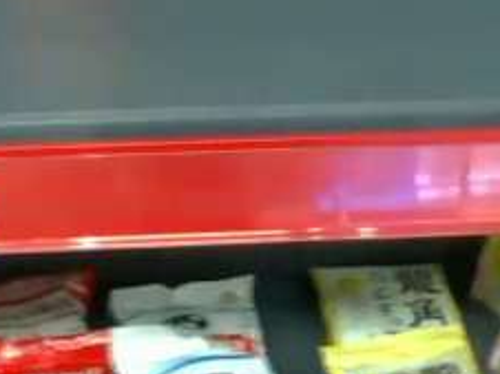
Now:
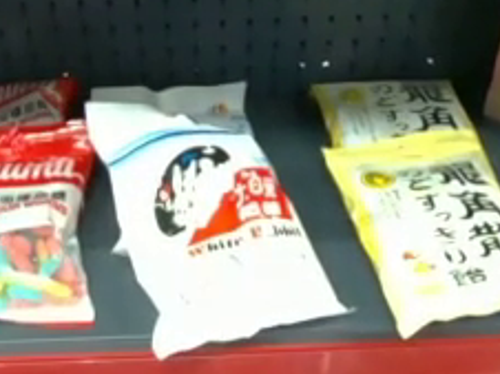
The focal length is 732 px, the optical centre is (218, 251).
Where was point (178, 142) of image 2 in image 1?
[194, 370]
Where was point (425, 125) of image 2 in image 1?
[417, 320]
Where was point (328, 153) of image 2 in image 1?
[327, 351]
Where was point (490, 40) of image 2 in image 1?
hidden
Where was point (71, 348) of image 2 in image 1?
out of view
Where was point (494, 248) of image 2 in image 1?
out of view
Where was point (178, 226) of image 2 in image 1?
out of view
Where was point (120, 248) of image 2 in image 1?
out of view
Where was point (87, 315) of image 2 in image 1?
out of view
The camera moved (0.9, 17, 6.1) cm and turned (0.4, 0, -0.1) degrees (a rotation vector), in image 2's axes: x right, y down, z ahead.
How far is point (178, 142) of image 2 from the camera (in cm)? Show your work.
In image 1: (194, 370)
Lens distortion: small
Corrected for the turn = (194, 370) rotated by (-0.4, 0, 0.1) degrees = (194, 375)
Shift in y = 375 - 142 = 233 px
Pixels from centre = 375 - 251 = 124 px
Depth = (focal length * move down - pixels from centre * move ahead) / shift = (732 * 17 - 124 * 6.1) / 233 = (12444 - 756.4) / 233 = 11687.6 / 233 = 50.2 cm
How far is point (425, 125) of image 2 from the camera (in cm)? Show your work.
In image 1: (417, 320)
Lens distortion: small
Corrected for the turn = (417, 320) rotated by (-0.4, 0, 0.1) degrees = (417, 326)
Shift in y = 326 - 125 = 201 px
Pixels from centre = 326 - 251 = 75 px
Depth = (focal length * move down - pixels from centre * move ahead) / shift = (732 * 17 - 75 * 6.1) / 201 = (12444 - 457.5) / 201 = 11986.5 / 201 = 59.6 cm
